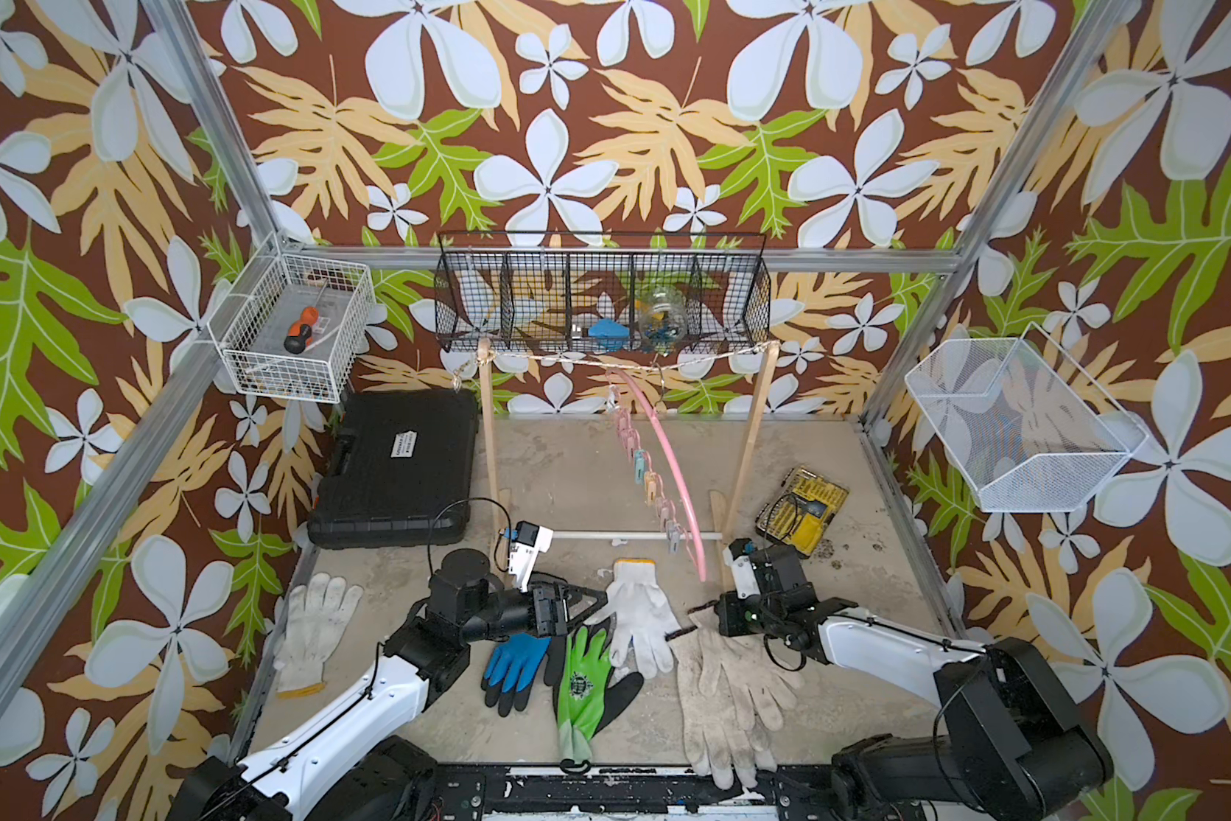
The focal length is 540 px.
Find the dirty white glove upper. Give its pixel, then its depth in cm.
(750, 671), 86.3 cm
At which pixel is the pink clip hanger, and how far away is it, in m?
(695, 545), 0.723 m
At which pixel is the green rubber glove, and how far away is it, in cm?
(588, 694), 84.0 cm
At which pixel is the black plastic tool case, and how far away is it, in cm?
(398, 474), 104.2 cm
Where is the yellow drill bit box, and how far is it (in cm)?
(796, 514), 103.3 cm
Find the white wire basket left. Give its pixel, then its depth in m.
(295, 325), 0.827 m
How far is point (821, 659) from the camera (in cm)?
65.3
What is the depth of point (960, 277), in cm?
97.1
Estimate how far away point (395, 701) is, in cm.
54.2
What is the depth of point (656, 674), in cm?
86.8
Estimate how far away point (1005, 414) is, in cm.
86.7
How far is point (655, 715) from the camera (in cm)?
83.4
